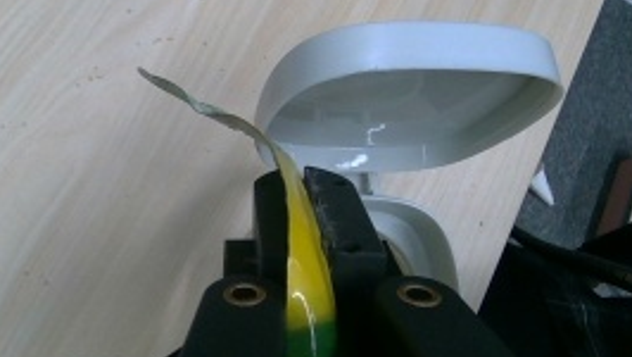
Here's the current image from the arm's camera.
- the spot at 129,174–the spot at 609,143 distance (cm): 116.0
- proximity winner the spot at 55,51 vs the spot at 383,101: spot at 383,101
- the spot at 609,143 distance to camera (cm): 117.5
- the spot at 22,191 distance from viewpoint (cm): 24.9
